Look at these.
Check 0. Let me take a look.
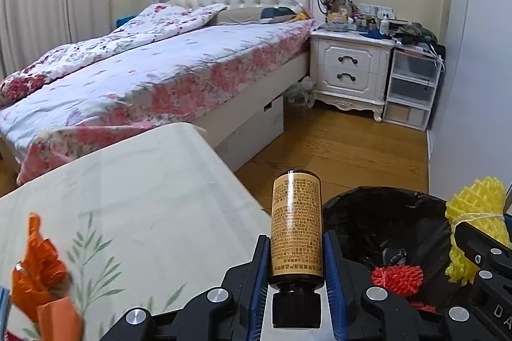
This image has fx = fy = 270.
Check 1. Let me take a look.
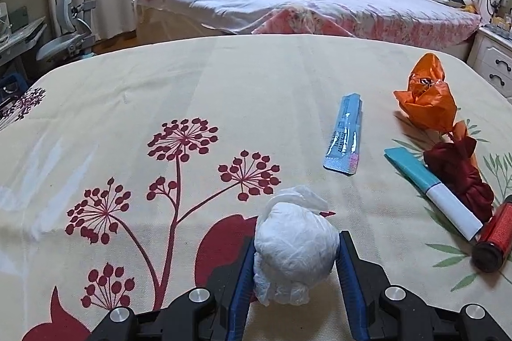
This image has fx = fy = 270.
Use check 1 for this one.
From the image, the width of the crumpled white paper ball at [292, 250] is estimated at 3.2 cm.
